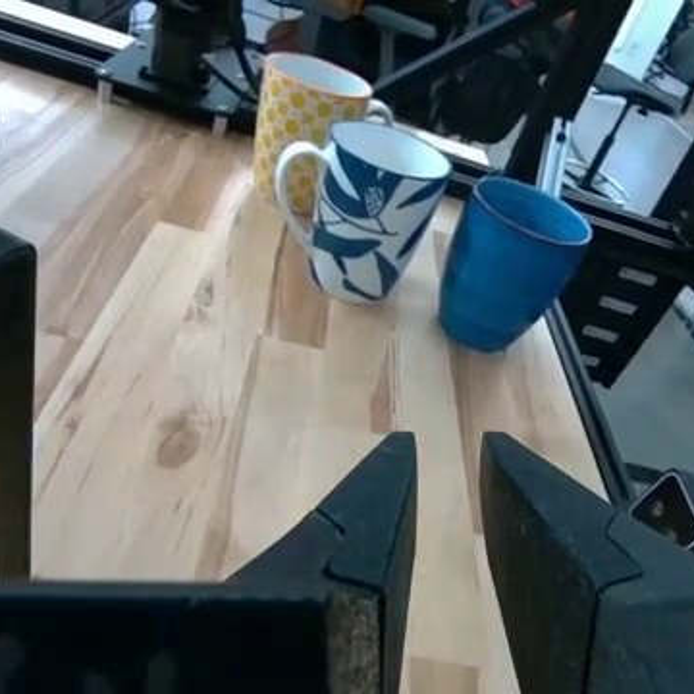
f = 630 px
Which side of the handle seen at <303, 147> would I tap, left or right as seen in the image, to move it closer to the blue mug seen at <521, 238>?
left
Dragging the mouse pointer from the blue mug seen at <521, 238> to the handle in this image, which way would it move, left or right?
left
